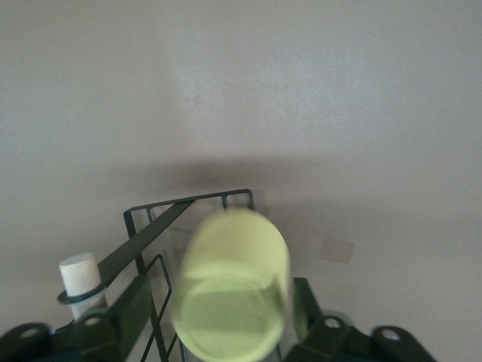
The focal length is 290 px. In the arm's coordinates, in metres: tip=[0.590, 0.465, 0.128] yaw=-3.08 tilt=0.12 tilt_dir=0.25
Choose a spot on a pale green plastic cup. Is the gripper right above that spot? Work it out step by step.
Pale green plastic cup: pixel (230, 296)
Spot straight below the gripper: (223, 288)
Offset right in the picture: about 0.006 m
Offset up in the picture: about 0.006 m (measured in the arm's xy plane; from this camera angle, the point appears below the landing spot)
Picture right, in the arm's axes = (cos(yaw), sin(yaw)) = (cos(-3.08), sin(-3.08)) = (-0.998, -0.062)
Picture up, in the arm's axes = (-sin(yaw), cos(yaw)) = (0.062, -0.998)
Move = offset right * picture right + offset up * picture up = 0.006 * (-0.998, -0.062) + 0.006 * (0.062, -0.998) = (-0.006, -0.006) m
Goal = tip + move = (0.590, 0.465) + (-0.006, -0.006) = (0.584, 0.459) m
Length of the move = sqrt((-0.006)^2 + (-0.006)^2) = 0.008 m
Lined up (within 0.02 m)? 0.008 < 0.02, so yes
